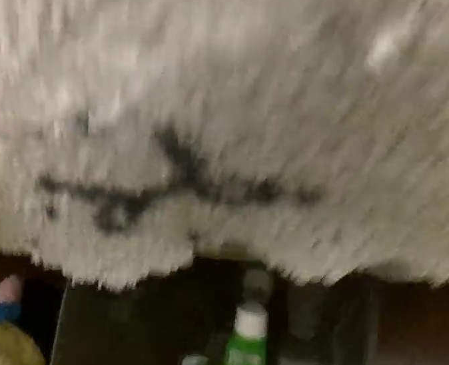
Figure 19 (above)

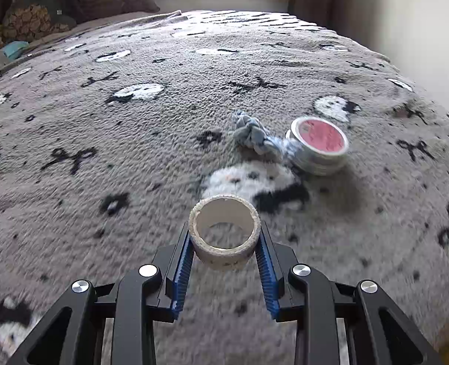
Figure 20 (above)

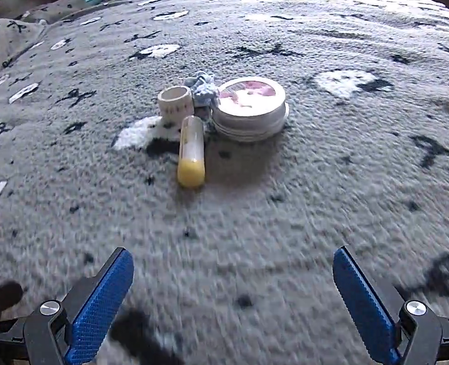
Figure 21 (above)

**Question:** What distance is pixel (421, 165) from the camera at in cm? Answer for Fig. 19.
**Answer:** 9.0cm.

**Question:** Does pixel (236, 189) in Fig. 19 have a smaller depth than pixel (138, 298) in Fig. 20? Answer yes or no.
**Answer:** No.

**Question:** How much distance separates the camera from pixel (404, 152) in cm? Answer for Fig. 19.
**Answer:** 8.8cm.

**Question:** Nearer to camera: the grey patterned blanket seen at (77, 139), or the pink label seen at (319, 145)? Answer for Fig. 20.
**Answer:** The pink label.

